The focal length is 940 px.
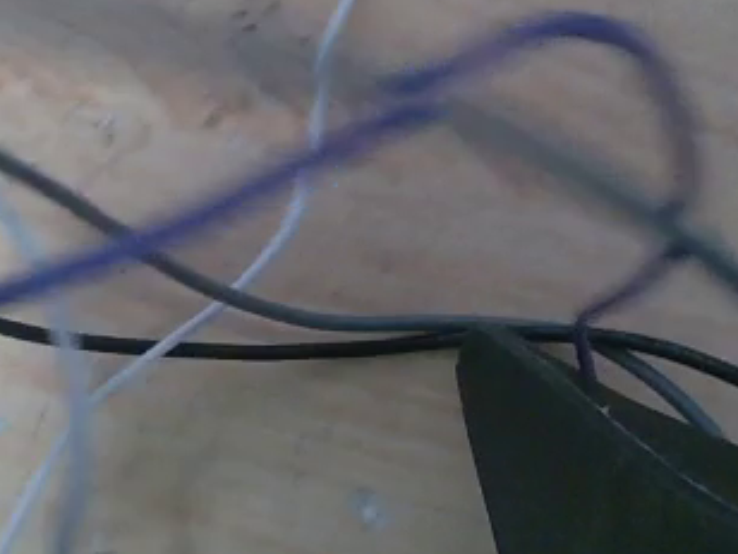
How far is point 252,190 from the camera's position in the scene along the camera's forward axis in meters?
0.169

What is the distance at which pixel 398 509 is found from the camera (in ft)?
0.518

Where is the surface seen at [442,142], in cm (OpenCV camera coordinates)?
(1.2, -2.4, 16.7)

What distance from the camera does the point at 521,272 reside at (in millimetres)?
162

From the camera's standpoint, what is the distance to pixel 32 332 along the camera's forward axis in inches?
6.62

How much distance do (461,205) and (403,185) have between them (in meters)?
0.010

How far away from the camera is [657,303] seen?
0.524ft

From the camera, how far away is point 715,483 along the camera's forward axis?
0.090m

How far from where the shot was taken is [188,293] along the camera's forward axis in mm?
167

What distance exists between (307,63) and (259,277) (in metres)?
0.040

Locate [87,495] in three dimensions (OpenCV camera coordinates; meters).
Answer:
(-0.050, 0.039, 0.163)

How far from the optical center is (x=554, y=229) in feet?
0.534

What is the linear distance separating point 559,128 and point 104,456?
0.097 m

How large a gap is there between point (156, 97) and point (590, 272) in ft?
0.273

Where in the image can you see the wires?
(415, 94)
